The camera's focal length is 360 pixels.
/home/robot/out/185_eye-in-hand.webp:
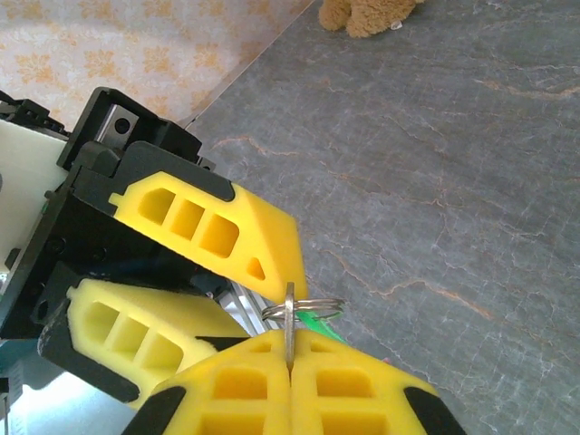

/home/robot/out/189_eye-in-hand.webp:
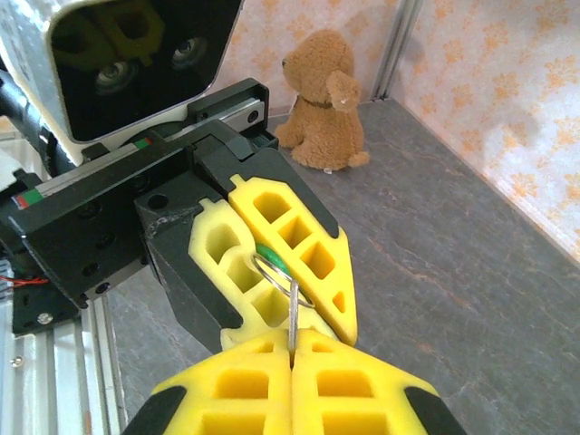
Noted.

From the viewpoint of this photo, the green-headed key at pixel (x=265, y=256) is 11.0 cm away.
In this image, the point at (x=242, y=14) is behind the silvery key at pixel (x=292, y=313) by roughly 57.7 cm.
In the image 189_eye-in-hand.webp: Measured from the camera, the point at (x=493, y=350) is 47.4 cm away.
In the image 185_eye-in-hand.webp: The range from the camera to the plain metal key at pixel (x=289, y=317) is 8.0 cm.
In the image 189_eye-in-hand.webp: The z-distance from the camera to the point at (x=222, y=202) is 11.1 cm.
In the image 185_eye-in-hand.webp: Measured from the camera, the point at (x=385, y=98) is 49.4 cm away.
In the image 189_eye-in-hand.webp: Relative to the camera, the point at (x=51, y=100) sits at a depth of 7.7 cm.
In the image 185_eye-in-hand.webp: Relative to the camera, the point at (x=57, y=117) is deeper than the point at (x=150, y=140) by 47.8 cm.
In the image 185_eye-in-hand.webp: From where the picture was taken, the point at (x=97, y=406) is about 54.0 cm away.
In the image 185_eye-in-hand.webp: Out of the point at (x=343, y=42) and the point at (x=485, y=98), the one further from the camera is the point at (x=343, y=42).
